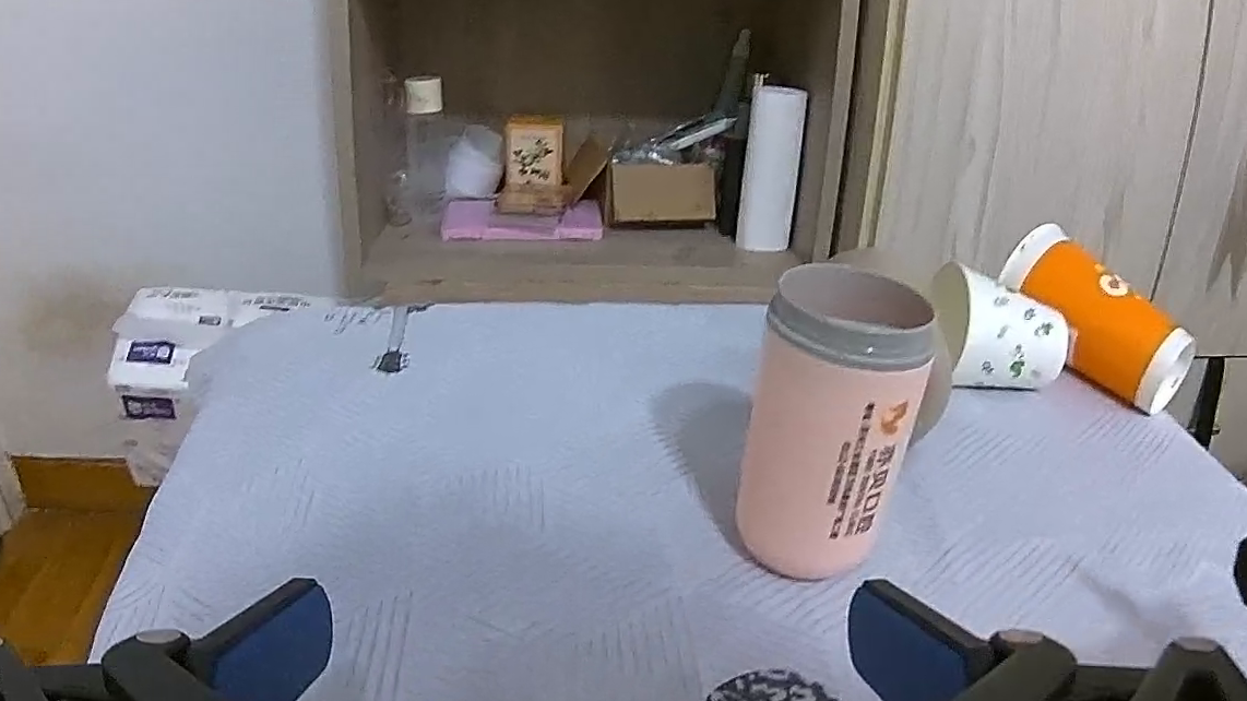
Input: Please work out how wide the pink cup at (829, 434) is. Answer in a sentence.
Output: The pink cup at (829, 434) is approximately 0.058 m in width.
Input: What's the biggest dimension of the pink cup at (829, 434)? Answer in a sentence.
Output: The longest visible dimension of the pink cup at (829, 434) is 0.120 m.
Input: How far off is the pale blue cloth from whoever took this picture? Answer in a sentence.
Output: The distance between the camera and the pale blue cloth comes out to 0.341 m.
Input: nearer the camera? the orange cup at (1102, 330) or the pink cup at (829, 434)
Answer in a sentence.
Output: Between the orange cup at (1102, 330) and the pink cup at (829, 434), the one closer to the camera is the pink cup.
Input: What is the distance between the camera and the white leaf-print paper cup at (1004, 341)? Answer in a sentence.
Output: The camera is separated from the white leaf-print paper cup at (1004, 341) by 0.424 m.
